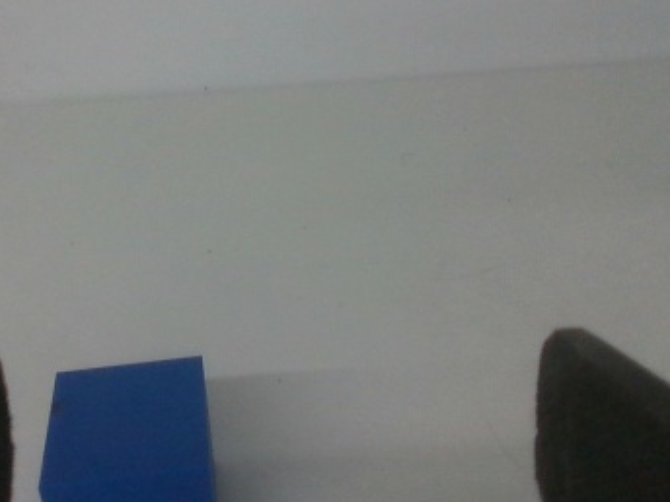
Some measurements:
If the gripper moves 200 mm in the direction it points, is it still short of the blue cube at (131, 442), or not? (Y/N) N
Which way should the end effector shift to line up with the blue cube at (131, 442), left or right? left
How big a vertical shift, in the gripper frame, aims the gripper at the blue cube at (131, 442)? 105 mm down
